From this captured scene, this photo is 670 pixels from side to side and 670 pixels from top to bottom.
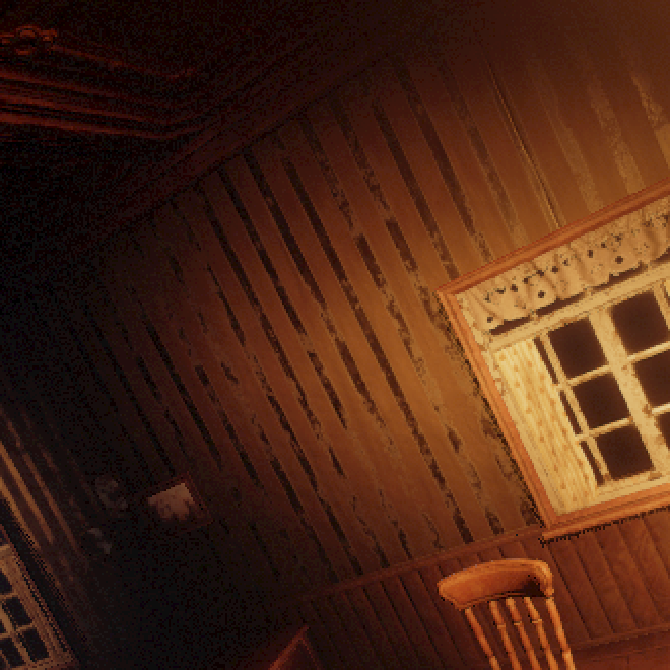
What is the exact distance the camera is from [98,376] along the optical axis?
5239 millimetres

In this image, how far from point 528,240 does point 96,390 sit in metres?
3.48

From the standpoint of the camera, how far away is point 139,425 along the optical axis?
516 cm

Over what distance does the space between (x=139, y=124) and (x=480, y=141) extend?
1.87m

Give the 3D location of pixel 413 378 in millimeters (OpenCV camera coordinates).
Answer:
(515, 283, 4062)

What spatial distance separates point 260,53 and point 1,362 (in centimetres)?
350

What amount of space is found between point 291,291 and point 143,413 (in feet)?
5.37

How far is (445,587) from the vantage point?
2918mm

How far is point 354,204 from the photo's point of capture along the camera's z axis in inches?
158

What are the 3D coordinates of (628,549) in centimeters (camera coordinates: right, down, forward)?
(176, 128, 359)

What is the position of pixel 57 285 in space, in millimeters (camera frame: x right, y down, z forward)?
(-1991, -346, 5224)

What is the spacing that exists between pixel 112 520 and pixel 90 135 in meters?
3.12

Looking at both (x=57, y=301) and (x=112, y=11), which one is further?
(x=57, y=301)

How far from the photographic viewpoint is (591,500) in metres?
3.60

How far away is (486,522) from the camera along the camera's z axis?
4.02 meters

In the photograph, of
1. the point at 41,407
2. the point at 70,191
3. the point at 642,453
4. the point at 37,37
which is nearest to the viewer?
the point at 37,37

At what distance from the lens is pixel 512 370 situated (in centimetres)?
370

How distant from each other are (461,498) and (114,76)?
9.80ft

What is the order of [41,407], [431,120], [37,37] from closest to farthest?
[37,37] → [431,120] → [41,407]

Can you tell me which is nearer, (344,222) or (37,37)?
(37,37)

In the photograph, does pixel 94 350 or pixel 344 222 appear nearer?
pixel 344 222

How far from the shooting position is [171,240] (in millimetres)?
4679

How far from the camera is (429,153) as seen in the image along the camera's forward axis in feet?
12.3
